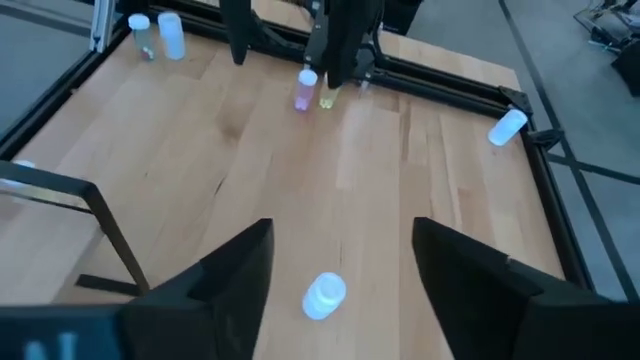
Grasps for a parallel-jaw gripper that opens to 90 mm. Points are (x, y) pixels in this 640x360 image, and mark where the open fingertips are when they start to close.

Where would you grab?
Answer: [[304, 278], [343, 315]]

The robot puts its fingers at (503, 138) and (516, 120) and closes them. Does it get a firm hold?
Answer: Yes

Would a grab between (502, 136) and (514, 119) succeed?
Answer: Yes

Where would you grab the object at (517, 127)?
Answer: [[492, 120], [522, 134]]

